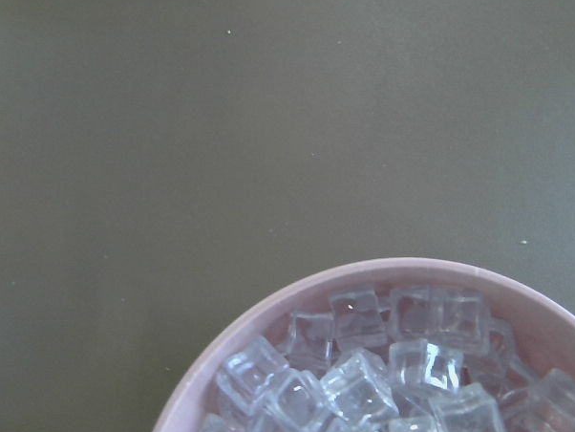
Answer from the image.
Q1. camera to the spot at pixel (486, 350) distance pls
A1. 7.6 inches

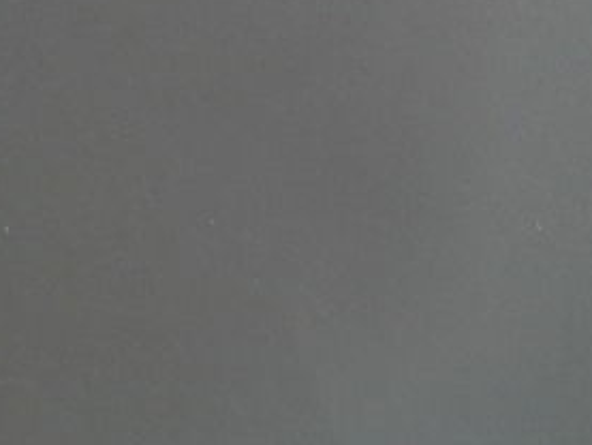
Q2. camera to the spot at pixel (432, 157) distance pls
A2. 10.5 inches

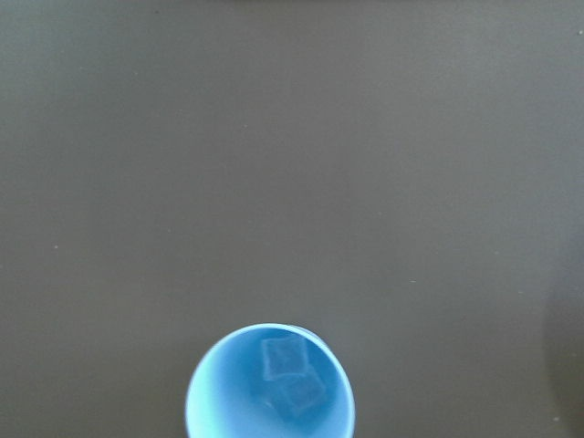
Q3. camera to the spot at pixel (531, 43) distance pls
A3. 11.2 inches

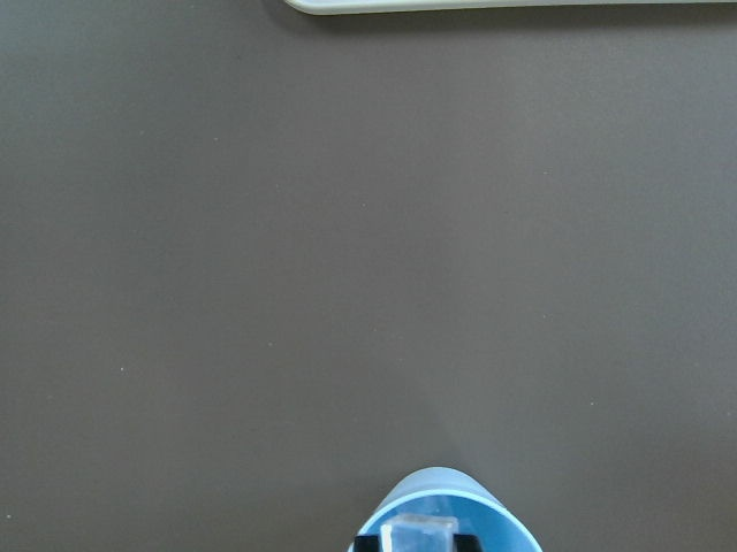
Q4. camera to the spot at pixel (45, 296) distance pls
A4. 11.8 inches

